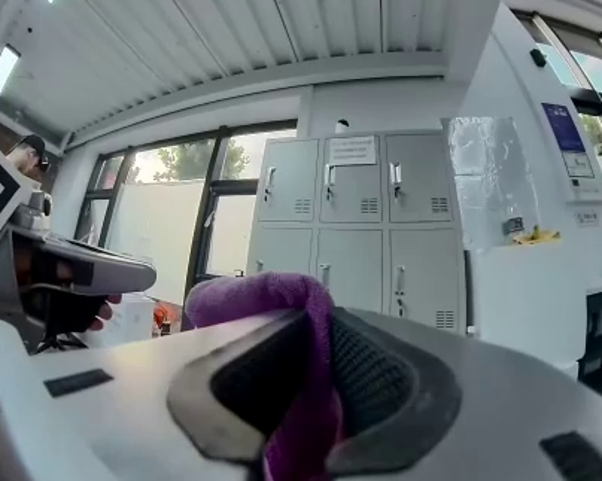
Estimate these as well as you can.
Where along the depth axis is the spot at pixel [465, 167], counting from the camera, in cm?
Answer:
81.5
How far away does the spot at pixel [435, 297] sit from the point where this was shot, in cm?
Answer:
76.4
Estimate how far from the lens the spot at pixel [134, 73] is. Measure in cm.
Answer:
164.9
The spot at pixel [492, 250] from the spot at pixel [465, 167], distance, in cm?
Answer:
40.6
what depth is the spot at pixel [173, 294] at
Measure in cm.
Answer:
200.5
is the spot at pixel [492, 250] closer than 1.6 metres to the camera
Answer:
yes
